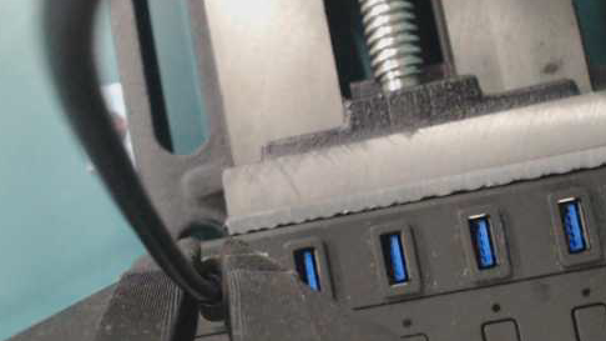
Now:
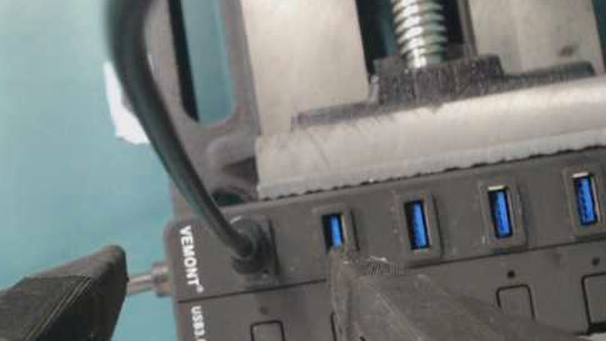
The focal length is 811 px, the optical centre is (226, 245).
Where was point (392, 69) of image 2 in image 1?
[368, 92]
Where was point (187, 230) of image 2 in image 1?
moved
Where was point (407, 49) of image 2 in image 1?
[381, 72]
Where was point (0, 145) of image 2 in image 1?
out of view
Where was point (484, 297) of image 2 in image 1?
[468, 333]
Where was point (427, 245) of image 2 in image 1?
[405, 279]
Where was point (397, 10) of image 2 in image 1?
[369, 31]
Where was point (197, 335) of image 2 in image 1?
moved
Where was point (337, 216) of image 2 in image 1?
[310, 251]
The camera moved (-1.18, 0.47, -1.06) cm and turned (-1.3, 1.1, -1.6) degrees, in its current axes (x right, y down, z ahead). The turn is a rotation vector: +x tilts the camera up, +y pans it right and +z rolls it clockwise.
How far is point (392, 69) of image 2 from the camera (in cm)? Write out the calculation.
Same point in image 1: (368, 92)
Lens distortion: small
Corrected for the turn = (368, 92) rotated by (1.3, -1.1, 1.6) degrees = (357, 77)
Parallax in x = 357 - 392 = -35 px
Pixels from centre = 357 - 226 = 131 px
Depth = (focal length * move right - pixels from centre * move ahead) / parallax = (811 * (-1.18) - 131 * (-1.06)) / (-35) = (-956.98 - (-138.86)) / (-35) = -818.12 / (-35) = 23.4 cm
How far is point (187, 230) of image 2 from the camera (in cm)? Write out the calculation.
Same point in image 1: it moved, so can't triangulate
Depth by eye ~ 21.1 cm
